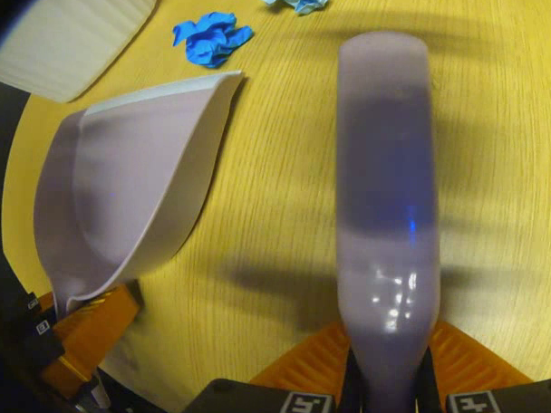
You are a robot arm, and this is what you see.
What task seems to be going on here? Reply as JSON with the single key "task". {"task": "sweeping up crumpled scraps from a table with a dustpan"}
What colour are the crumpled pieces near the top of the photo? The crumpled pieces are bright blue.
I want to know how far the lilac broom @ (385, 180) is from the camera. It's 8.9 cm away.
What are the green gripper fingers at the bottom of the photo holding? The gripper fingers are orange, not green, and they are holding a pale purple handle.
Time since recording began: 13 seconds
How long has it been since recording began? 13 seconds
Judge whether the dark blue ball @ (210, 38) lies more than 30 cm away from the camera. no
